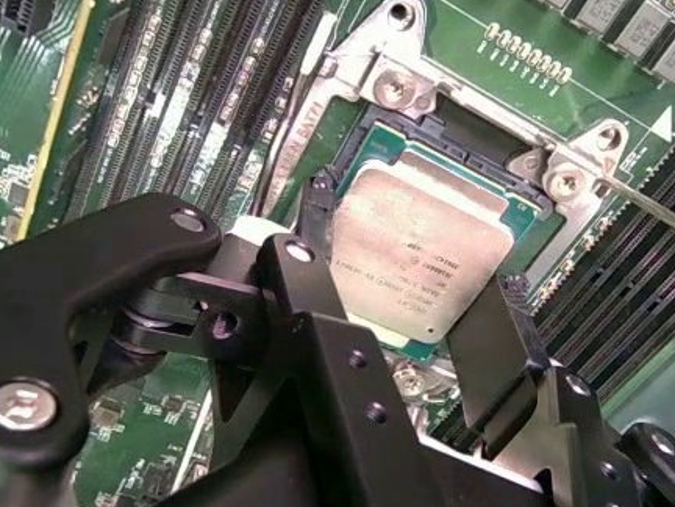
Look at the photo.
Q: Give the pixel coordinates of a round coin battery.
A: can't see any round coin battery
Q: Compute the norm of the vector from the spot at pixel (x=528, y=205) to the cpu @ (x=419, y=233). I need it in inches. Number only.
A: 1.1
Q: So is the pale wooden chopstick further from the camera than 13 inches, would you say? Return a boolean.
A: not in the image
Q: Pick the farther one: the spot at pixel (x=121, y=74) or the spot at pixel (x=105, y=420).
A: spot at pixel (x=105, y=420)
